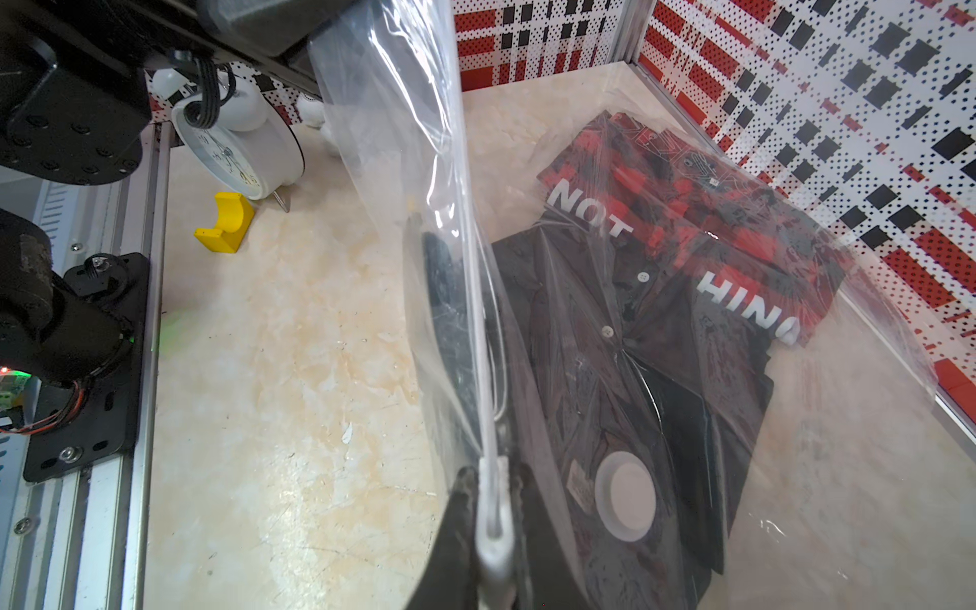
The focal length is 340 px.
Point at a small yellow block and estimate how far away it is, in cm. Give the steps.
Pixel: (221, 238)
Opposite edges: (211, 250), (241, 195)
Size in pixels = √((241 - 211)² + (250 - 195)²) = 63 px
Physical size ≈ 6.6 cm
Depth = focal length · physical size / size in pixels = 340 · 6.6 / 63 = 35.6 cm
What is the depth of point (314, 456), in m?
0.299
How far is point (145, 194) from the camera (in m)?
0.418
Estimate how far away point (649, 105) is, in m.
0.559
